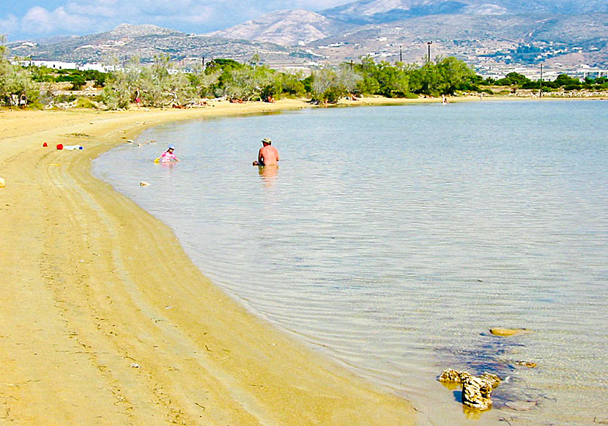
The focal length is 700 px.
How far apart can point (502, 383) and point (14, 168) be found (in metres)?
15.1

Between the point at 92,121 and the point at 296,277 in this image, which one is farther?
the point at 92,121

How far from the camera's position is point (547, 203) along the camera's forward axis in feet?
47.6

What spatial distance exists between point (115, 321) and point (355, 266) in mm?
3749

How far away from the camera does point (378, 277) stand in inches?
345

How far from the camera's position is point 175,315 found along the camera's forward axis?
6.91 m

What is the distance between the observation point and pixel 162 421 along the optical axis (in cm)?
455

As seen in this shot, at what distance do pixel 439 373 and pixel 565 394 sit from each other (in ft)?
3.18

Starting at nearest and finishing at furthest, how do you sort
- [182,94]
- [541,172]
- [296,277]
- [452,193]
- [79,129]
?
[296,277] → [452,193] → [541,172] → [79,129] → [182,94]

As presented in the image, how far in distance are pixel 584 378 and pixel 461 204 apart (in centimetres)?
891

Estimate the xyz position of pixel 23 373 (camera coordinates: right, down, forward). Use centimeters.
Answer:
(-205, 118, 510)

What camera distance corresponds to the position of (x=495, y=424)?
4844 mm

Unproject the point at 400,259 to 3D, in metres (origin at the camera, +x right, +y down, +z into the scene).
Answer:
(1.33, 0.64, 9.64)

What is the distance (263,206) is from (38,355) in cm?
911

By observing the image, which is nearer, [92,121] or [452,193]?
[452,193]

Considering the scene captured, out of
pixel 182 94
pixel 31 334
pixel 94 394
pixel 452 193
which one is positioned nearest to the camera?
pixel 94 394

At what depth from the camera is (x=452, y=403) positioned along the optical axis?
204 inches

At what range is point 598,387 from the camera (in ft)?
18.0

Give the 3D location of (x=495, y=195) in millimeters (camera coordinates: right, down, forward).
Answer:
(4358, -408, 15828)

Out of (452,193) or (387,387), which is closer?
(387,387)

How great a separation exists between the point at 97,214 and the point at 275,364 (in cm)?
715

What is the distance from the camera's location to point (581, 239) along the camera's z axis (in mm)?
10883

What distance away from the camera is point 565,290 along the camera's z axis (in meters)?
8.13
